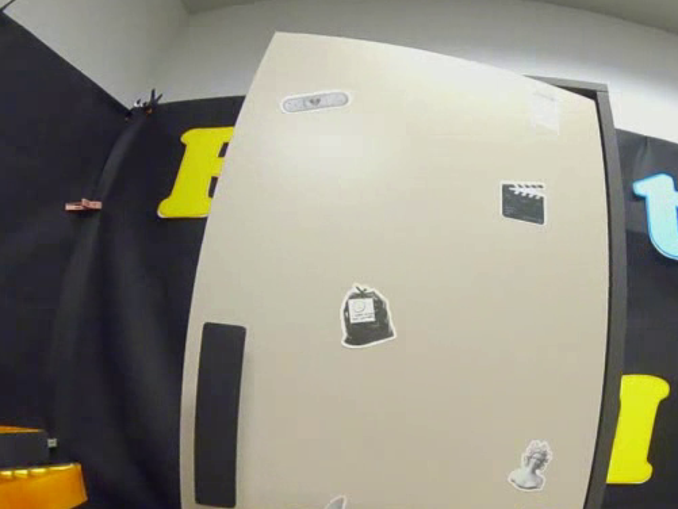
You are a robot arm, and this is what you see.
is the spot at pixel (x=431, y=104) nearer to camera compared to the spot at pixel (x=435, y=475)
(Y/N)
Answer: N
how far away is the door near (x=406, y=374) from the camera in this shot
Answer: 12.6 inches
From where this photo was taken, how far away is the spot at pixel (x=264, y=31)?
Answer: 60.4 inches
